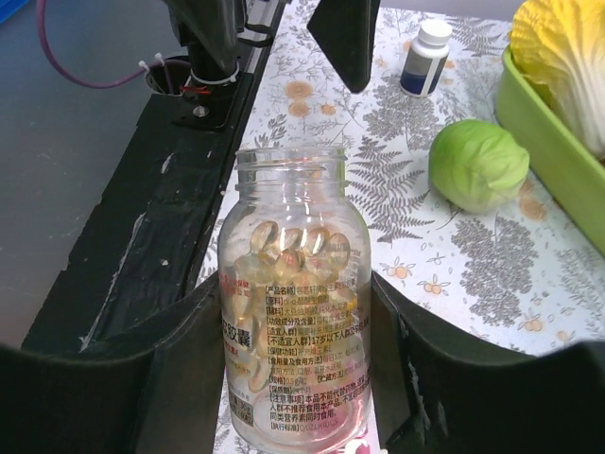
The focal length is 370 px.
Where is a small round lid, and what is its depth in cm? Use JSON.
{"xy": [436, 32], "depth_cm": 45.1}
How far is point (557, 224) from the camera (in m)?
0.409
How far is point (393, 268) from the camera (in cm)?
37.2
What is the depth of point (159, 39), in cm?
57.0
